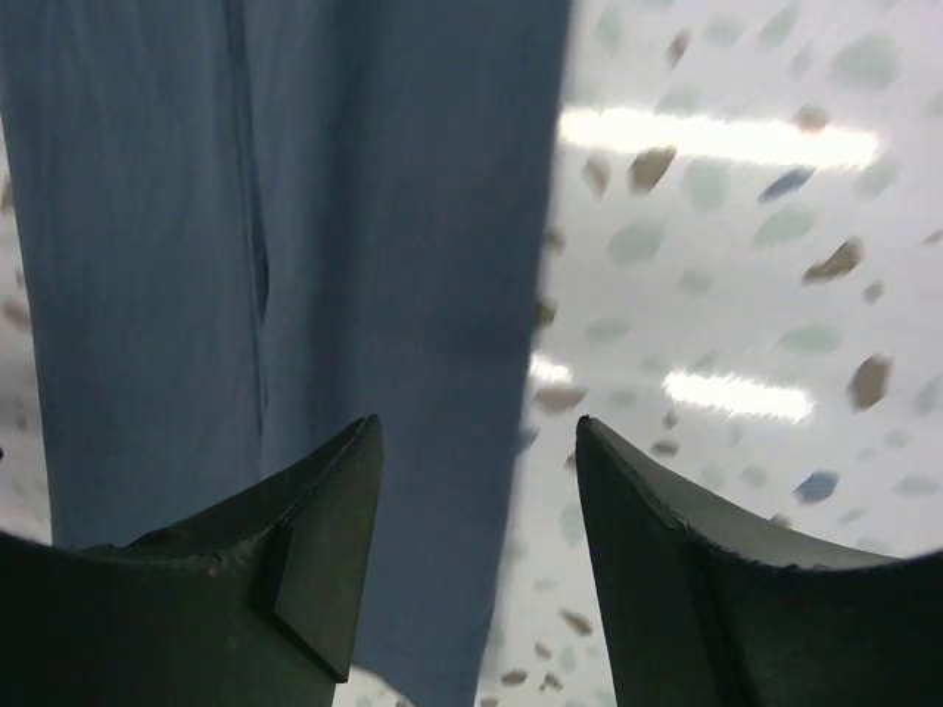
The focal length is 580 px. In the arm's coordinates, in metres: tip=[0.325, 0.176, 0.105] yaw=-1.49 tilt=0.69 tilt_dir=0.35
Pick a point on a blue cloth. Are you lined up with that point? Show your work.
Blue cloth: at (280, 198)
Spot straight below the gripper: (528, 358)
Gap right in the picture ≈ -0.104 m
Gap up in the picture ≈ 0.066 m
Picture right, in the arm's axes = (cos(yaw), sin(yaw)) = (cos(-1.49), sin(-1.49)) = (0.081, -0.997)
Picture up, in the arm's axes = (-sin(yaw), cos(yaw)) = (0.997, 0.081)
Move = gap right × picture right + gap up × picture up = -0.104 × (0.081, -0.997) + 0.066 × (0.997, 0.081) = (0.057, 0.109) m
New position = tip + move = (0.325, 0.176) + (0.057, 0.109) = (0.382, 0.285) m
Distance to move = √(0.057² + 0.109²) = 0.123 m
Lined up (within 0.02 m)? 0.123 ≥ 0.02, so no
